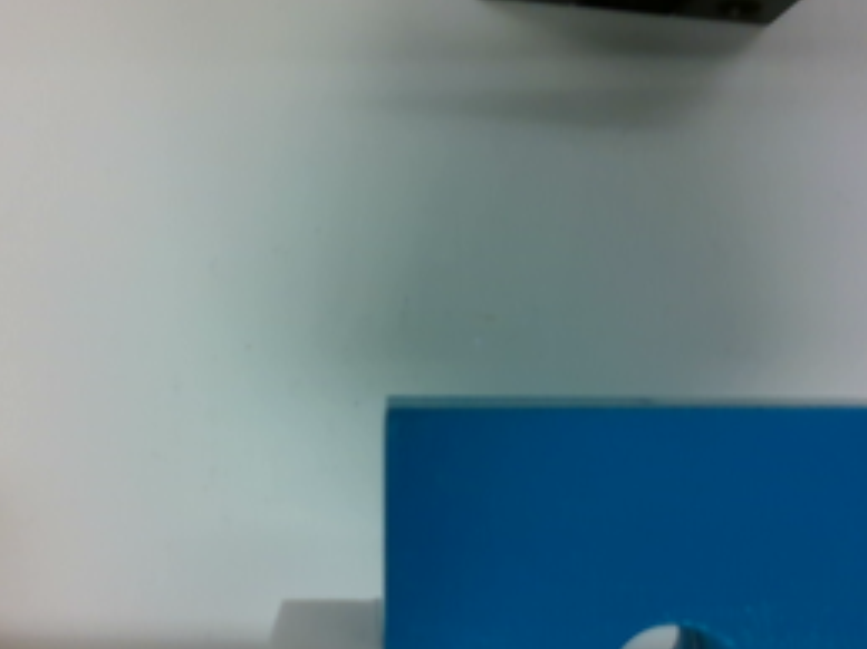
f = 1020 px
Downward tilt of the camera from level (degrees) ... 87
